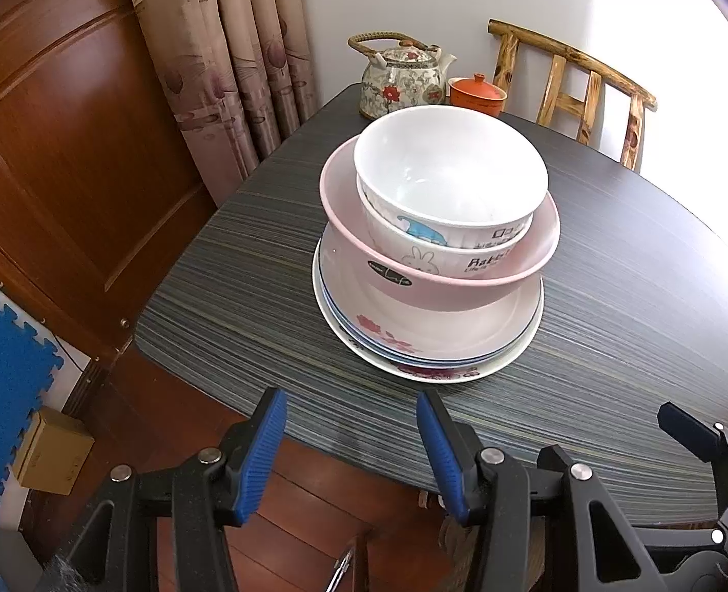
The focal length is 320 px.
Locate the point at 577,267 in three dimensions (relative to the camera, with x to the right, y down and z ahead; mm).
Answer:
(222, -32, 272)

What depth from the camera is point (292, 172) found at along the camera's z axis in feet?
1.13

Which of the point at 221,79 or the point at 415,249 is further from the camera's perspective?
the point at 221,79

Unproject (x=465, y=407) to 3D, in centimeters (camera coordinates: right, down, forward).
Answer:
(7.2, 7.8, 20.4)

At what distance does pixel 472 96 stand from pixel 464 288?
0.35 metres

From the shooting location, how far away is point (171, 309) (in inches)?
9.73

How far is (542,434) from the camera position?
0.19 m

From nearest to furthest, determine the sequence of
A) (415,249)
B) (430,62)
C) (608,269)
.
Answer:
(415,249)
(608,269)
(430,62)

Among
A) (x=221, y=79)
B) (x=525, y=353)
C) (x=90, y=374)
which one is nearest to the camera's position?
(x=525, y=353)

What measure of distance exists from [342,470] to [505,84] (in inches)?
34.56

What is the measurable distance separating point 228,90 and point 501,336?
0.73 m

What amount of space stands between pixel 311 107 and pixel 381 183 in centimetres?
81.0

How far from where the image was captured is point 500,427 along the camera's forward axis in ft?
0.64

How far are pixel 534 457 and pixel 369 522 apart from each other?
51.7 cm

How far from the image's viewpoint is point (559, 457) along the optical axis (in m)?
0.10

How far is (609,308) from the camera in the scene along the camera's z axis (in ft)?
0.81

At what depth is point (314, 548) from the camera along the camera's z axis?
0.50m

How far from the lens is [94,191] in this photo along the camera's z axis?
505 millimetres

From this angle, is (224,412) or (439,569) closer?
(439,569)

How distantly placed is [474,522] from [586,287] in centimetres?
28.7

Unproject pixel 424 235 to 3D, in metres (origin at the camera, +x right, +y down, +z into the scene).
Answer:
(0.030, -0.030, 0.151)

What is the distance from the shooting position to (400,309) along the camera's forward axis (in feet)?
0.73
